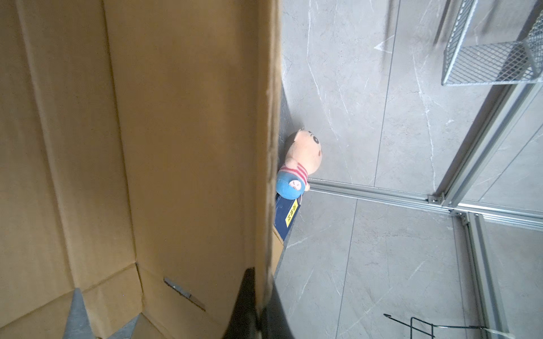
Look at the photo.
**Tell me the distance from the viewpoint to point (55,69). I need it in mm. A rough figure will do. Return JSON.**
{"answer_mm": 136}

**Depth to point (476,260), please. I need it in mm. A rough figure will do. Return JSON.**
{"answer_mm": 473}

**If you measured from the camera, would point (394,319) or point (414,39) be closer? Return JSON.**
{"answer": "point (414,39)"}

